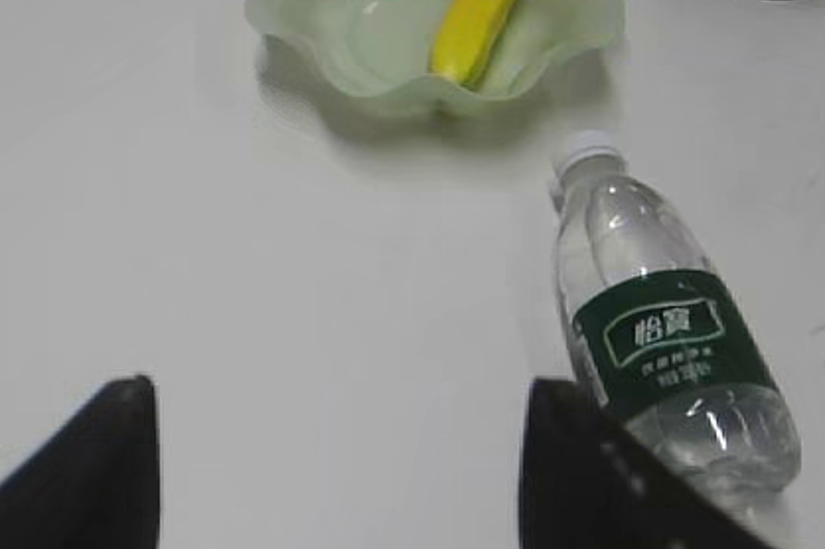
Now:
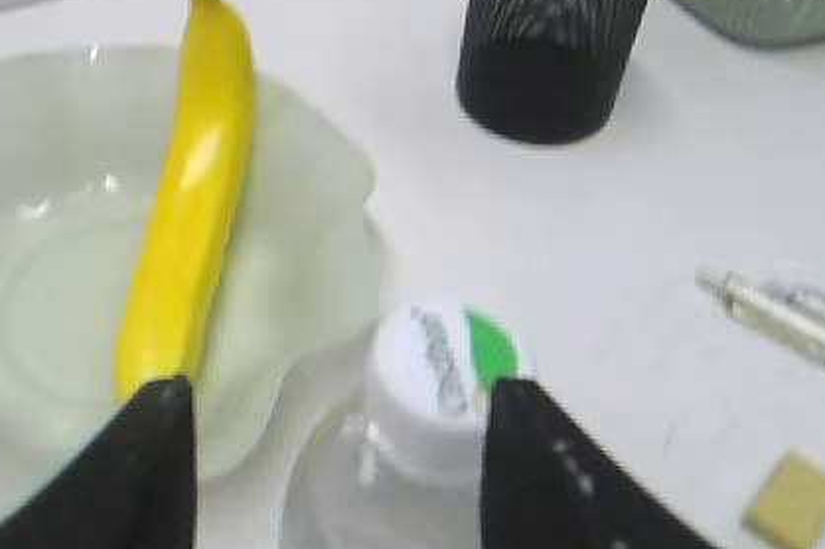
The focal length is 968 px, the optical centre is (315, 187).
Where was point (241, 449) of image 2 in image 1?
[517, 92]
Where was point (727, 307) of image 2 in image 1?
out of view
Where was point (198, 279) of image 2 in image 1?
[493, 14]
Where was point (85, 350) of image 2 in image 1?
[405, 55]
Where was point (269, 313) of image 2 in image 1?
[533, 55]
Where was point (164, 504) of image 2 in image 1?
on the gripper
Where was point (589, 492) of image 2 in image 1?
on the gripper
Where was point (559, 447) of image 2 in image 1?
on the gripper
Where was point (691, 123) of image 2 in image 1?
out of view
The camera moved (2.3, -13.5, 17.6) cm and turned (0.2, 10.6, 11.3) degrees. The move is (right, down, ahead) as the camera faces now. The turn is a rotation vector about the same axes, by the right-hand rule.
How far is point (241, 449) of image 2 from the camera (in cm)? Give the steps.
Match in image 1: (517, 92)
Lens distortion: small
Without the rotation = (517, 92) rotated by (-0.2, -10.6, -11.3) degrees = (315, 78)
Parallax in y = 78 - 449 = -371 px
Pixels from centre = 78 - 187 = -109 px
Depth = (focal length * move down - pixels from centre * move ahead) / parallax = (968 * (-13.5) - (-109) * 17.6) / (-371) = (-13068 - (-1918.4)) / (-371) = -11149.6 / (-371) = 30.1 cm
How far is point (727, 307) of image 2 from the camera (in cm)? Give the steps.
Match in image 1: out of view, so can't triangulate
Depth: about 39.5 cm
